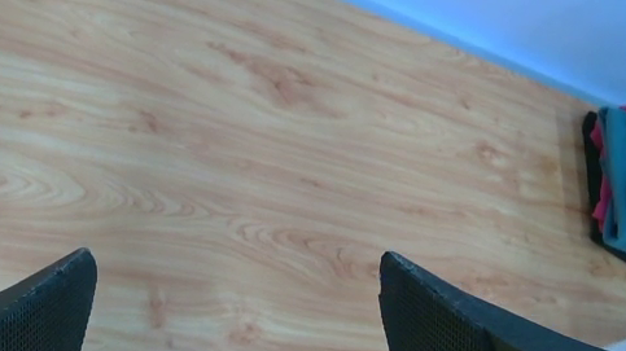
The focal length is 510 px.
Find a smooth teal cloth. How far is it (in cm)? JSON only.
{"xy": [624, 233], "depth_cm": 63.8}
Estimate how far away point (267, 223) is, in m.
0.516
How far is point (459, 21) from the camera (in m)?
0.701
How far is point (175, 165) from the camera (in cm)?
49.5
